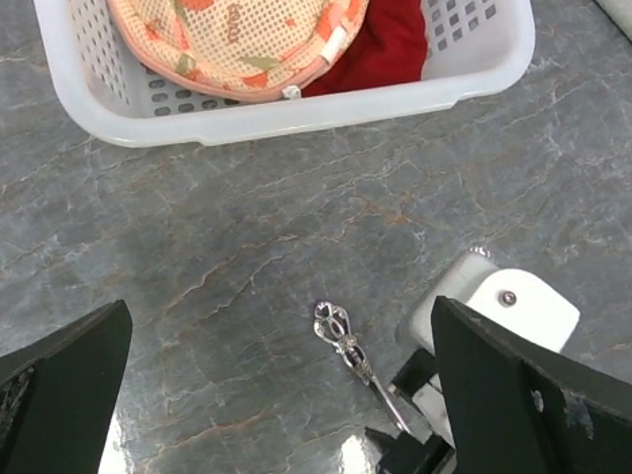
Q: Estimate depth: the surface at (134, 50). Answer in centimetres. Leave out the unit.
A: 32.5
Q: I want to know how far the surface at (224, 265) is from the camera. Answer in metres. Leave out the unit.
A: 0.353
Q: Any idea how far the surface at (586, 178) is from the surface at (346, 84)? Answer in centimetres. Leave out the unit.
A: 22.5
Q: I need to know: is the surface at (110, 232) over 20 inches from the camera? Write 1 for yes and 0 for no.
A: 0
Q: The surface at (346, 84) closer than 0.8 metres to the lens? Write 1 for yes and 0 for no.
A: 1
